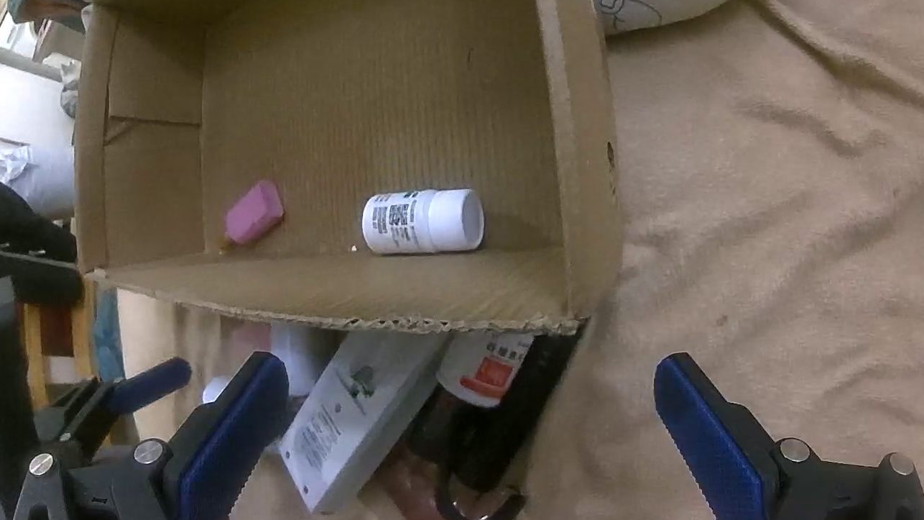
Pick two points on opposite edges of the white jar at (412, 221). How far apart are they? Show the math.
Real size ≈ 5.2 cm
Opposite edges: (361, 223), (483, 219)
Size in pixels = √((483 − 361)² + (223 − 219)²) = 122 px
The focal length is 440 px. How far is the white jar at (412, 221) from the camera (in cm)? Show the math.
Depth = focal length × real size ÷ size in pixels = 440 × 5.2 ÷ 122 = 18.8 cm
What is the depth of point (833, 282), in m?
0.125
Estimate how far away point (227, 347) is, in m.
0.241
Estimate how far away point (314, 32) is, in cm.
22.4
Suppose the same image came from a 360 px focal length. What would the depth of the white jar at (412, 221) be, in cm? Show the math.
Depth = focal length × real size ÷ size in pixels = 360 × 5.2 ÷ 122 = 15.3 cm
